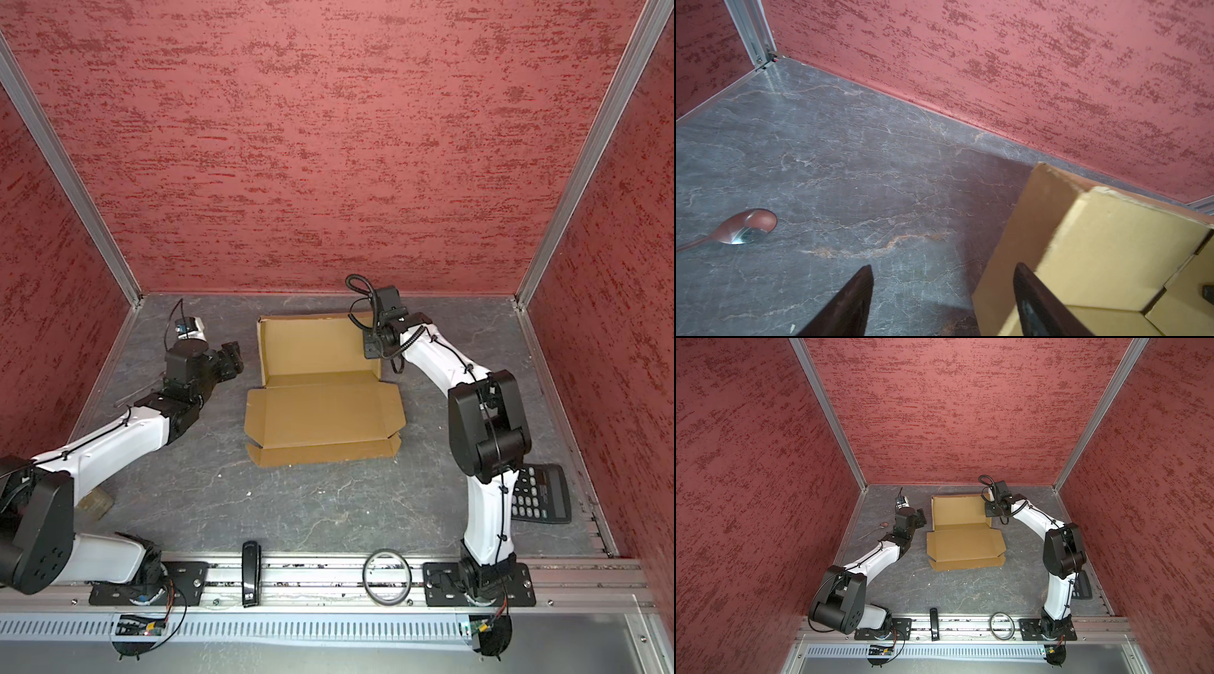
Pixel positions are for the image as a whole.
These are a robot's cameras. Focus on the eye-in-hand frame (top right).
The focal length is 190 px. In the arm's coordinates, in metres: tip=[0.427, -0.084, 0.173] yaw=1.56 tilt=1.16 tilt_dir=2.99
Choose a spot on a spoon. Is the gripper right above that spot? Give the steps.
Spoon: at (748, 225)
Where the gripper would land: (897, 305)
Gap right in the picture ≈ -0.173 m
Gap up in the picture ≈ 0.067 m
Picture right, in the arm's axes = (cos(yaw), sin(yaw)) = (cos(1.56), sin(1.56)) = (0.011, 1.000)
Picture up, in the arm's axes = (-sin(yaw), cos(yaw)) = (-1.000, 0.011)
Move = gap right × picture right + gap up × picture up = -0.173 × (0.011, 1.000) + 0.067 × (-1.000, 0.011) = (-0.069, -0.172) m
New position = tip + move = (0.427, -0.084) + (-0.069, -0.172) = (0.358, -0.256) m
Length of the move = √((-0.069)² + (-0.172)²) = 0.185 m
Lined up (within 0.02 m)? 0.185 ≥ 0.02, so no
